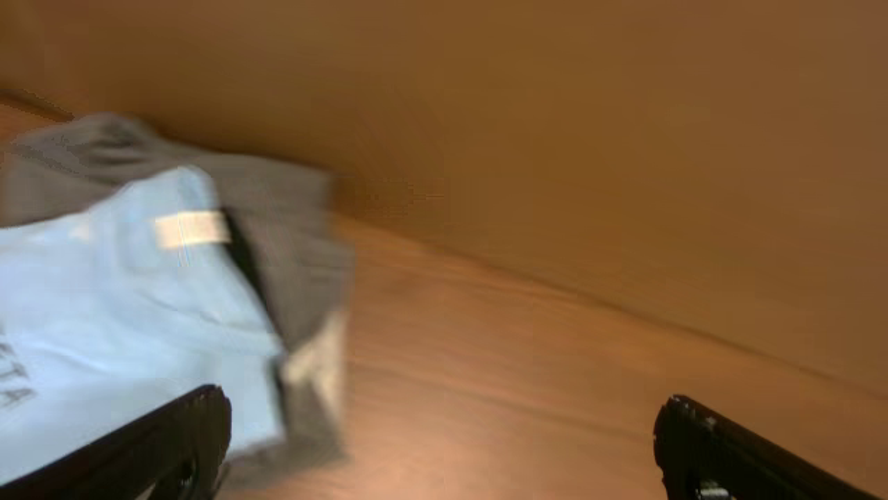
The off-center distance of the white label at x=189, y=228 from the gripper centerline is 20 cm left.
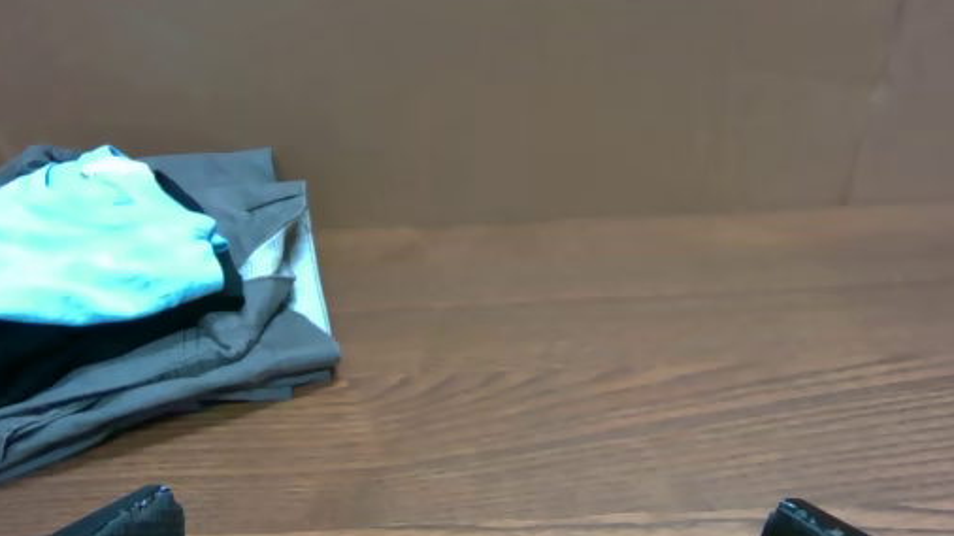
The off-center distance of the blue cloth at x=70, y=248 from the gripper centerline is 24 cm left.
